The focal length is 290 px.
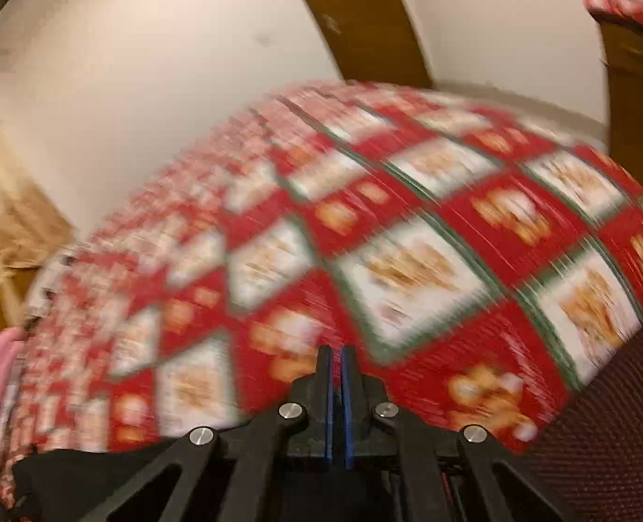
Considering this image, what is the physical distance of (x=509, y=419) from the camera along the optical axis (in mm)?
110

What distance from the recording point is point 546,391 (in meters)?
0.108

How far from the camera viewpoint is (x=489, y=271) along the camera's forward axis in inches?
6.66

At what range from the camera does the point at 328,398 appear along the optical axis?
8.4 cm

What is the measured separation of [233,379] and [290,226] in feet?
0.542

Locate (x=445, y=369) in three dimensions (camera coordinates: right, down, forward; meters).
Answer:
(0.070, 0.061, 0.143)

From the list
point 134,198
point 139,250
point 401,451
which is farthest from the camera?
point 134,198

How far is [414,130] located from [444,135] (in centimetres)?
5.3

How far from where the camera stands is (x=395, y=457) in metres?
0.060

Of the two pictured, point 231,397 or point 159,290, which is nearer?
point 231,397

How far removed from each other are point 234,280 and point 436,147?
265 millimetres

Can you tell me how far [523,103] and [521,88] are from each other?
10.9 cm

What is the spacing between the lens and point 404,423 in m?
0.068

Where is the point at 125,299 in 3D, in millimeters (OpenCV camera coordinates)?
(-314, 56, 378)

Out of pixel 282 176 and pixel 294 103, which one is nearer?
pixel 282 176

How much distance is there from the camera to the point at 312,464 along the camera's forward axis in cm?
6.2

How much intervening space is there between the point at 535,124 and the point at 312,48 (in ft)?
7.367

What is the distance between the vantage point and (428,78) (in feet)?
7.236

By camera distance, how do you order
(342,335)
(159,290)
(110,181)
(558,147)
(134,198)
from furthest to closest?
(110,181)
(134,198)
(159,290)
(558,147)
(342,335)

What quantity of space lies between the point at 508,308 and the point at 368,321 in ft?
0.304

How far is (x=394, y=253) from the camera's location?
0.213 m

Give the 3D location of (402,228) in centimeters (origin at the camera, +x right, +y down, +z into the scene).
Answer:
(6.6, -2.7, 22.6)

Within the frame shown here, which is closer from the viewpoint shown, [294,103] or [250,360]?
[250,360]
